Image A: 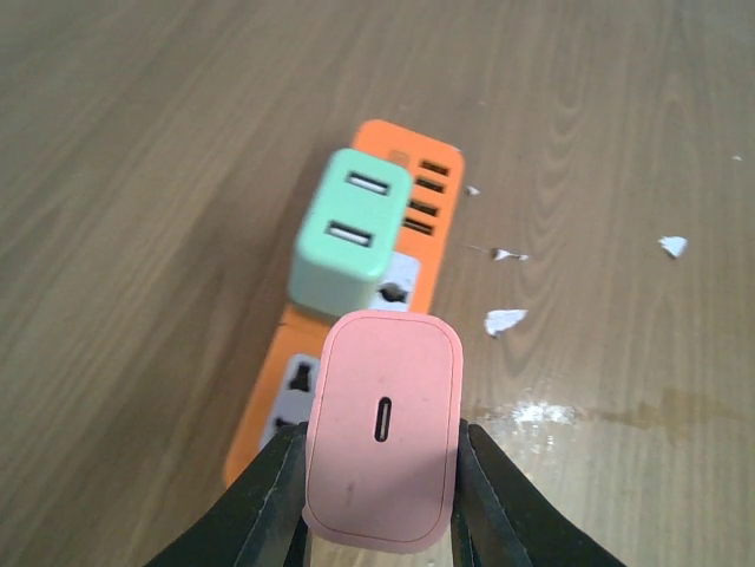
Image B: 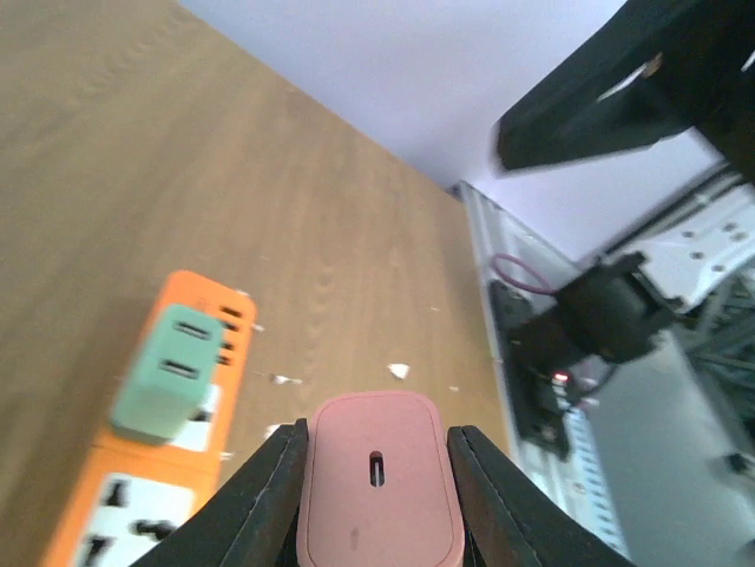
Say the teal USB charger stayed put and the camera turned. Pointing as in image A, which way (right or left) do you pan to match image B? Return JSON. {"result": "right"}
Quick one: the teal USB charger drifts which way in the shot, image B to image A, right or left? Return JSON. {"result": "right"}
